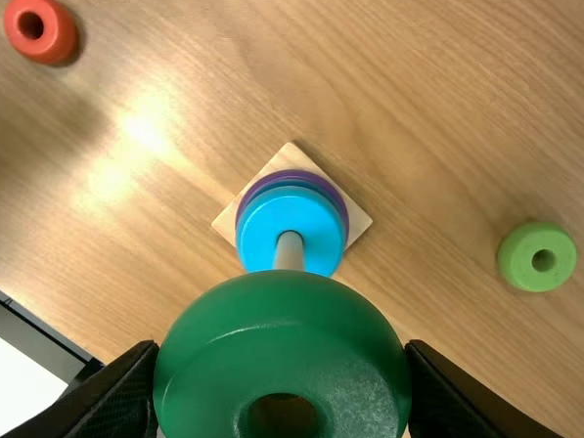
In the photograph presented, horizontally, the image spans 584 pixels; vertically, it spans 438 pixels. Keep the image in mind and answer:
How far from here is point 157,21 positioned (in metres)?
0.263

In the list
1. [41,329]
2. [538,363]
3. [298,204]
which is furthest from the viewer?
[41,329]

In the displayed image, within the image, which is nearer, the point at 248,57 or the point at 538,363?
the point at 248,57

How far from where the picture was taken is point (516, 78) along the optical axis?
273mm

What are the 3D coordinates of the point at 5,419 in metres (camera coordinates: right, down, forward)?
(-0.260, 0.183, 0.332)

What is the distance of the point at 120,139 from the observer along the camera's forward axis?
0.917ft

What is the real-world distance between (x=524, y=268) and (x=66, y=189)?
350 mm

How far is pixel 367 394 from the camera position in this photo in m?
0.077

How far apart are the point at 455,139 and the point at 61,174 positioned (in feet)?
0.977

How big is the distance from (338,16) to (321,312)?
24.7cm

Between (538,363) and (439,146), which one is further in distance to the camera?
(538,363)

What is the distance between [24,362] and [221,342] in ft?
1.143

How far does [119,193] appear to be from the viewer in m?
0.288

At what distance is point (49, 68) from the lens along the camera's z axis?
26.9 cm

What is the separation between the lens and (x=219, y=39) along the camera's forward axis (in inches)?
10.48

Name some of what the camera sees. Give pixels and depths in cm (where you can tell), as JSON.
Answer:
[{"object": "dark green ring", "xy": [285, 363]}, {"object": "peg", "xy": [289, 252], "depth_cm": 17.9}, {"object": "light green ring", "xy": [538, 258]}]

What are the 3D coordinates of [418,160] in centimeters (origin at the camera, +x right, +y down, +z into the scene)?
(9.3, -4.3, 28.4)

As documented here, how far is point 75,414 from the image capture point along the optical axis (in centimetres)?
5.9
